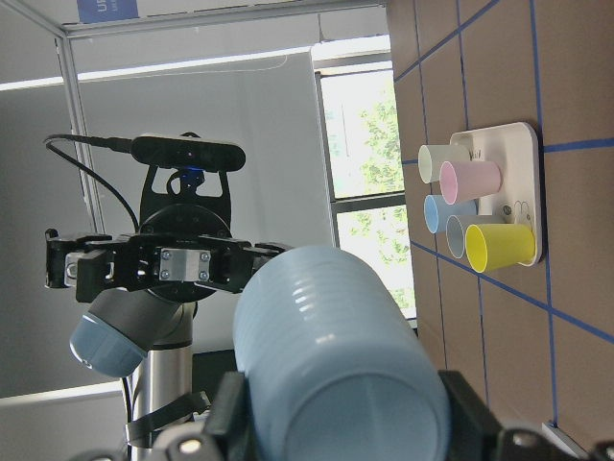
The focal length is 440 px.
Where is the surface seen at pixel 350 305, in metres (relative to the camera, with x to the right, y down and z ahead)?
(0.012, 0.024, 0.138)

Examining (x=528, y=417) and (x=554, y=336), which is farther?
(x=528, y=417)

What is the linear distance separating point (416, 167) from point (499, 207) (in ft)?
1.51

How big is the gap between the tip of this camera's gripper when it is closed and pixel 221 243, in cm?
15.4

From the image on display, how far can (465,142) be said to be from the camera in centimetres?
87.5

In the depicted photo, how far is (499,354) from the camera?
0.87 metres

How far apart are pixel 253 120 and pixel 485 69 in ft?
5.07

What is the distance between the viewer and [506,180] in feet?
2.43

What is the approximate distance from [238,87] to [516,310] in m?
1.74

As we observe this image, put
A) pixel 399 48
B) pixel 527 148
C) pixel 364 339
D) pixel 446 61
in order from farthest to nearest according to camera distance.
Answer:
pixel 399 48 > pixel 446 61 > pixel 527 148 > pixel 364 339

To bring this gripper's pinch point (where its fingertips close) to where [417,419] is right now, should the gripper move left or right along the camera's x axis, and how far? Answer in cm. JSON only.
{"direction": "right", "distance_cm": 1.9}

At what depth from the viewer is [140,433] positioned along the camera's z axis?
1.760ft

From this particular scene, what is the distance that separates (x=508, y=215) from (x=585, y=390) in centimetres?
28.7

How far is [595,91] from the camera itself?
512 mm

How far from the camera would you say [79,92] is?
4.078ft

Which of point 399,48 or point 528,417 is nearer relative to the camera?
point 528,417

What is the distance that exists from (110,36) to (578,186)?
1.25 metres

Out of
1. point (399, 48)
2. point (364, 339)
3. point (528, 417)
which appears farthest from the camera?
point (399, 48)

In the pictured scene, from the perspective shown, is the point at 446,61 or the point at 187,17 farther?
the point at 187,17

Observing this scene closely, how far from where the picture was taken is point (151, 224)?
31.9 cm

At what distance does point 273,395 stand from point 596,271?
568mm

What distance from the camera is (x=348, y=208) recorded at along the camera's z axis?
245.4 cm

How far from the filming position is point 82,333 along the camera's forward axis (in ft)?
1.42

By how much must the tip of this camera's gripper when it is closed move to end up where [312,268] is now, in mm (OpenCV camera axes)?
(-11, -45, 4)

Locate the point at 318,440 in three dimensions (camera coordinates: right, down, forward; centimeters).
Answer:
(0.1, 5.9, 12.2)

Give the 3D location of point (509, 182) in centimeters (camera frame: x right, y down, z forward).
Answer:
(32.6, -7.4, 73.2)

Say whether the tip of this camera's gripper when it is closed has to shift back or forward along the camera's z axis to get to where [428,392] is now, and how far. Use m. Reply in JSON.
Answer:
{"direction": "back", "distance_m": 0.036}
